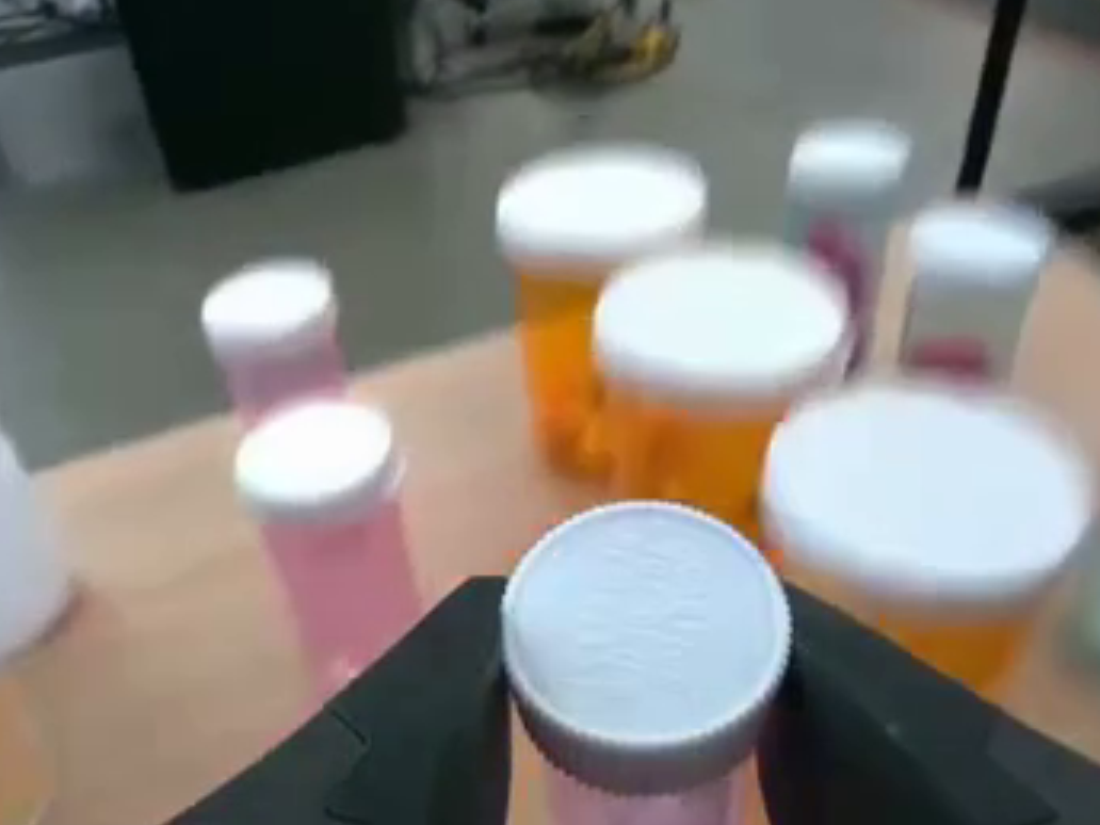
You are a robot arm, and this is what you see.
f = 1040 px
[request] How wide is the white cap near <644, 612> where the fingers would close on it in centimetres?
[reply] About 2.5 cm
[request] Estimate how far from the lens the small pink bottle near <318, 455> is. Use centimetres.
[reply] About 17.4 cm
